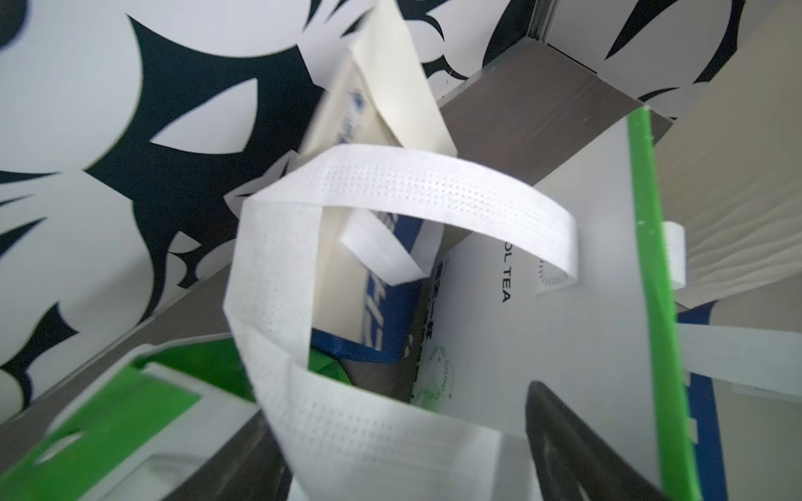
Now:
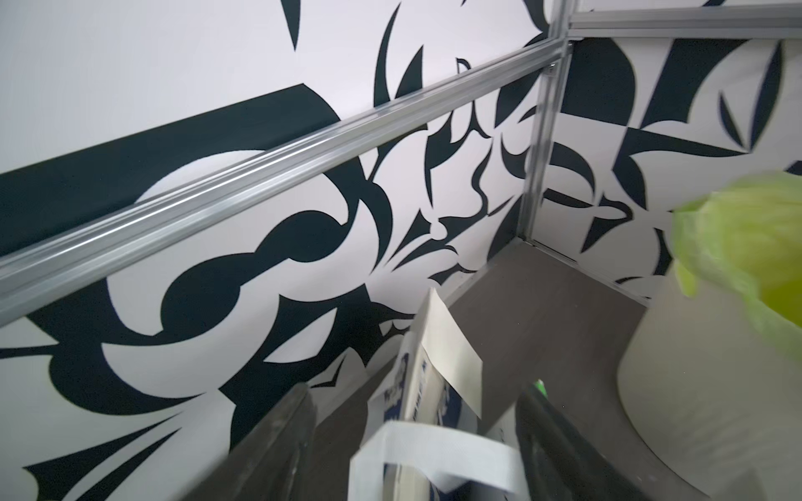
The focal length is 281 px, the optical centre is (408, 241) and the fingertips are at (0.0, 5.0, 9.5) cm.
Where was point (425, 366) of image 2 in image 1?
[362, 103]
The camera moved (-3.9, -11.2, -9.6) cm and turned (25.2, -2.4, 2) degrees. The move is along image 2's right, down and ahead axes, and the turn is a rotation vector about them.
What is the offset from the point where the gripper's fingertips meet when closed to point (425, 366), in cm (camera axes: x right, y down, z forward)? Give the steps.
In image 1: (362, 103)
Lens distortion: small, but non-square pixels can throw off triangulation
Depth by eye: about 26.4 cm
Right of the camera: about 1.6 cm
Down from the camera: about 11.1 cm
Offset = (right, down, depth) - fingertips = (1.6, 11.1, 26.4) - (0.0, 5.0, 9.5) = (1.6, 6.1, 16.9) cm
If I closed now, would that point be between the fingertips? no
